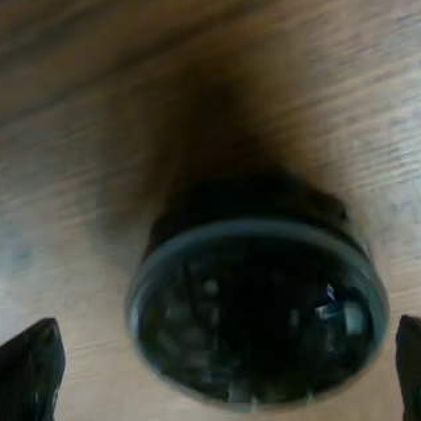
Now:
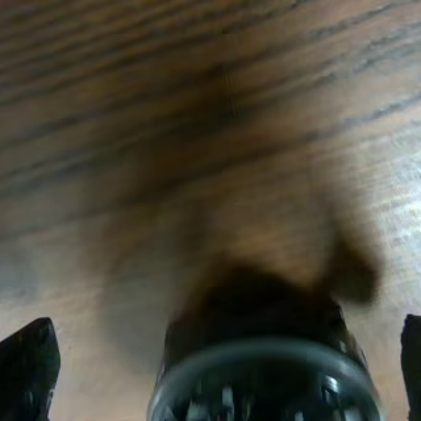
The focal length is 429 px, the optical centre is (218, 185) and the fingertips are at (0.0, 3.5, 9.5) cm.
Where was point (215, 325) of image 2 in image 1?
[199, 204]
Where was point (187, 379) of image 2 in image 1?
[167, 262]
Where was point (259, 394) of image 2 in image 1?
[245, 279]
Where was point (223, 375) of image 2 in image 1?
[208, 258]
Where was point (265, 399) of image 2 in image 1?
[251, 285]
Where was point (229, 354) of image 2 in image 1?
[215, 233]
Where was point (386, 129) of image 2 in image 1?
out of view
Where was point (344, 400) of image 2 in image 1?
[345, 291]
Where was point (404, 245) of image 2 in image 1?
[401, 125]
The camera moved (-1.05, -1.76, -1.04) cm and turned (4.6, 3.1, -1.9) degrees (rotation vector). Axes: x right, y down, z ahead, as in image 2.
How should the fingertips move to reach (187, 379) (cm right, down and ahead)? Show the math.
Same point in image 1: (167, 262)
Lens distortion: small
Corrected for the turn = (167, 262) rotated by (-4.6, -3.1, 1.9) degrees = (139, 297)
Shift in y = 297 - 379 = -82 px
Pixels from centre = 297 - 185 = 112 px
Depth = (focal length · move down - pixels from centre · move ahead) / shift = (429 · (-1.76) - 112 · (-1.04)) / (-82) = (-755.04 - (-116.48)) / (-82) = -638.56 / (-82) = 7.8 cm
Right of the camera = (x - centre x) · depth / focal length = (187 - 218) · 7.8 / 429 = -0.6 cm
Down from the camera = (y - centre y) · depth / focal length = (379 - 185) · 7.8 / 429 = 3.5 cm
Offset = (right, down, depth) - fingertips = (-0.6, 3.5, 7.8) - (0.0, 3.5, 9.5) = (-0.6, 0.0, -1.7) cm
Between the fingers? yes
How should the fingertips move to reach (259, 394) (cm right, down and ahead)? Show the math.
Same point in image 1: (245, 279)
Lens distortion: small
Corrected for the turn = (245, 279) rotated by (-4.6, -3.1, 1.9) degrees = (218, 316)
Shift in y = 316 - 394 = -78 px
Pixels from centre = 316 - 185 = 131 px
Depth = (focal length · move down - pixels from centre · move ahead) / shift = (429 · (-1.76) - 131 · (-1.04)) / (-78) = (-755.04 - (-136.24)) / (-78) = -618.8 / (-78) = 7.9 cm
Right of the camera = (x - centre x) · depth / focal length = (259 - 218) · 7.9 / 429 = 0.8 cm
Down from the camera = (y - centre y) · depth / focal length = (394 - 185) · 7.9 / 429 = 3.8 cm
Offset = (right, down, depth) - fingertips = (0.8, 3.8, 7.9) - (0.0, 3.5, 9.5) = (0.8, 0.3, -1.6) cm
Between the fingers? yes
